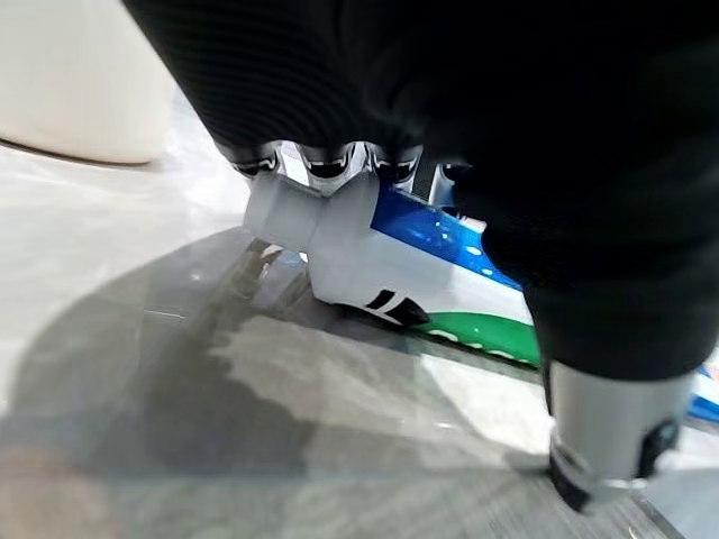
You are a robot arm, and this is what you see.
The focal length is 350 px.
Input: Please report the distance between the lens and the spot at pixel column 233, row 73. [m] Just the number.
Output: 0.062
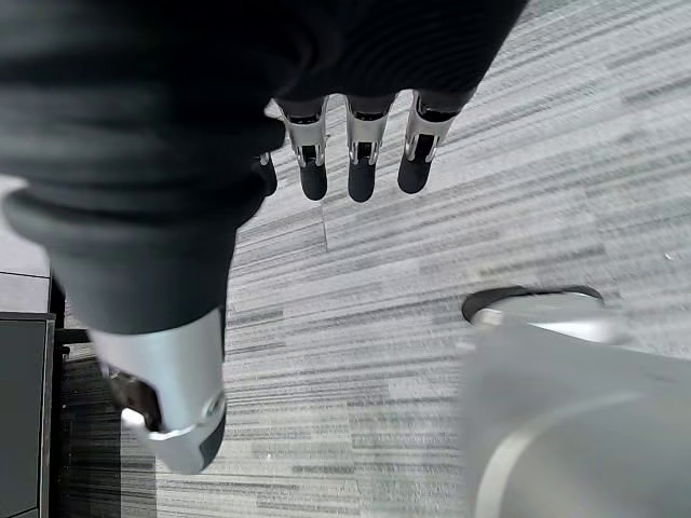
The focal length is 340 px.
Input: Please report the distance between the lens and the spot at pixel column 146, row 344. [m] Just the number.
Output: 0.071
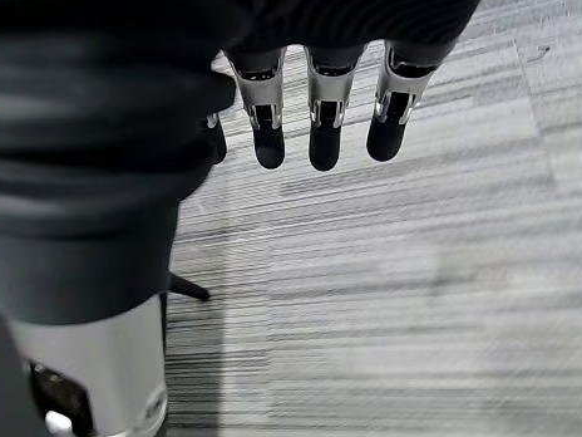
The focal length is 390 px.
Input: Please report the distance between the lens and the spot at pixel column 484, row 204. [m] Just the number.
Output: 0.593
